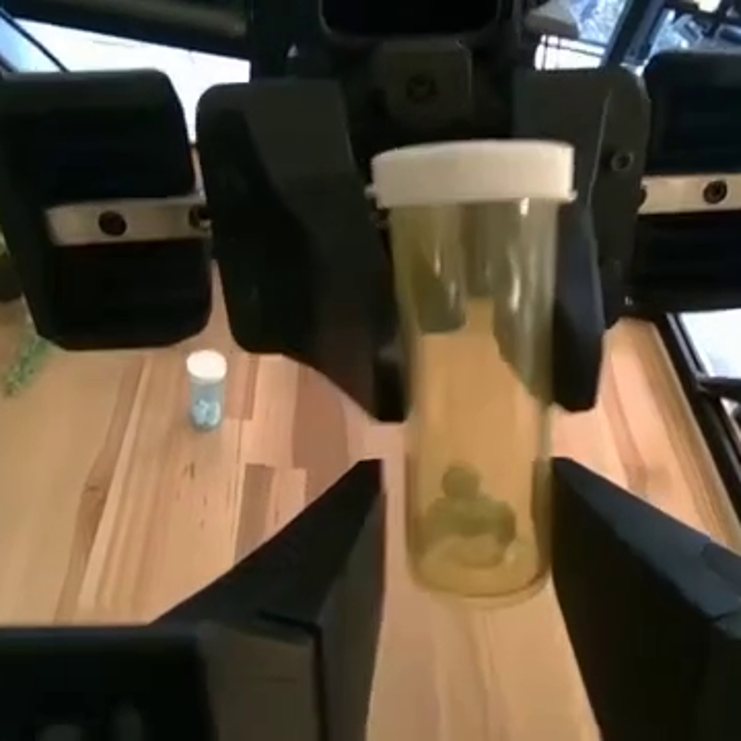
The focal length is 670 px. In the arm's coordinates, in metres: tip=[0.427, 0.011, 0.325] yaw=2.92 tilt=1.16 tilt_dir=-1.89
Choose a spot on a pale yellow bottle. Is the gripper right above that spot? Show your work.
Pale yellow bottle: pixel (472, 194)
Where the gripper would land: (475, 483)
Offset right in the picture ≈ -0.013 m
Offset up in the picture ≈ 0.011 m
Picture right, in the arm's axes = (cos(yaw), sin(yaw)) = (cos(2.92), sin(2.92)) = (-0.976, 0.220)
Picture up, in the arm's axes = (-sin(yaw), cos(yaw)) = (-0.220, -0.976)
Move = offset right · picture right + offset up · picture up = -0.013 · (-0.976, 0.220) + 0.011 · (-0.220, -0.976) = (0.010, -0.014) m
New position = tip + move = (0.427, 0.011) + (0.010, -0.014) = (0.437, -0.003) m
Distance to move = √(0.010² + (-0.014)²) = 0.017 m
Lined up (within 0.02 m)? 0.017 < 0.02, so yes
